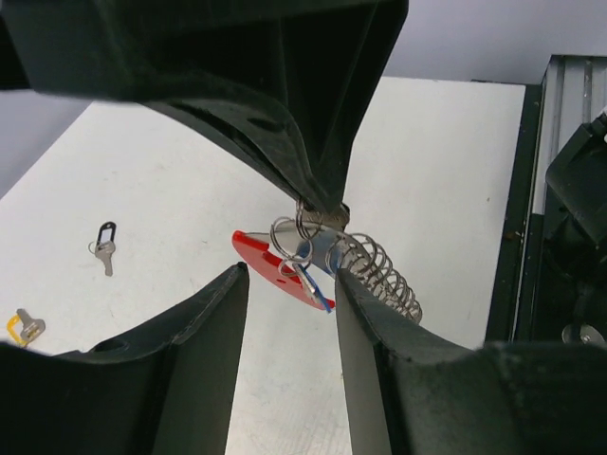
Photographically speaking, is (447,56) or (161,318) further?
(447,56)

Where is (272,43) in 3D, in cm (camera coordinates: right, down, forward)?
(-0.5, -3.4, 6.7)

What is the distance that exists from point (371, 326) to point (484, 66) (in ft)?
1.863

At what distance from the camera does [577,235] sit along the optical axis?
0.297 metres

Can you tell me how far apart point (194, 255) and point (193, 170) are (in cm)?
14.3

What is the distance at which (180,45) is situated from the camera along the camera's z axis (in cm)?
4.7

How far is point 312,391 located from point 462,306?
0.158 m

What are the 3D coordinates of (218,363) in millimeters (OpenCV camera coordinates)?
(-23, 36, 101)

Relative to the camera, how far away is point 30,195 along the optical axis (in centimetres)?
56.7

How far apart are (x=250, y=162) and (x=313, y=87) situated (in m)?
0.030

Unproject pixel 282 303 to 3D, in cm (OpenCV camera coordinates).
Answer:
(-2.0, 7.4, 38.3)

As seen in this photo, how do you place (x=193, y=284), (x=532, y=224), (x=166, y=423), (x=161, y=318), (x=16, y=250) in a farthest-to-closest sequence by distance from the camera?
1. (x=16, y=250)
2. (x=193, y=284)
3. (x=532, y=224)
4. (x=161, y=318)
5. (x=166, y=423)

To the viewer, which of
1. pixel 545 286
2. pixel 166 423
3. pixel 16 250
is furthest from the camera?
pixel 16 250

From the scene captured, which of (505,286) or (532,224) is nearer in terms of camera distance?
(505,286)

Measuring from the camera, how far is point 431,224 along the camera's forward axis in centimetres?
39.8

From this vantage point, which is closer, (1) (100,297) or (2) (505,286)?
(2) (505,286)

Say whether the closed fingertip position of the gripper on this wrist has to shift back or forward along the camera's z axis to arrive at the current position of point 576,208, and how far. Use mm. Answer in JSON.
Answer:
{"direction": "forward", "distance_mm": 106}

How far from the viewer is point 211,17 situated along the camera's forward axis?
48 millimetres

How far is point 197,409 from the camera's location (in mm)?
83

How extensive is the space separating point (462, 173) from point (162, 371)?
1.400 ft

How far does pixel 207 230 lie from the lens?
456 millimetres

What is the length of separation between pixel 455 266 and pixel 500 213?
8.0cm

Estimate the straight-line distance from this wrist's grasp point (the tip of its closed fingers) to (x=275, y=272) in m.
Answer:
0.055

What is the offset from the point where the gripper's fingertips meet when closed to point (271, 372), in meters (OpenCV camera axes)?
(-0.023, 0.114, 0.198)

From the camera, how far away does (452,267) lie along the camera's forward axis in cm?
36.7

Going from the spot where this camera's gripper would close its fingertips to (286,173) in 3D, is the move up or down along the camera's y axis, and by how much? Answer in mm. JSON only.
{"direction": "up", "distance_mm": 35}

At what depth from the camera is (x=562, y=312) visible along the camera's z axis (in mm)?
318
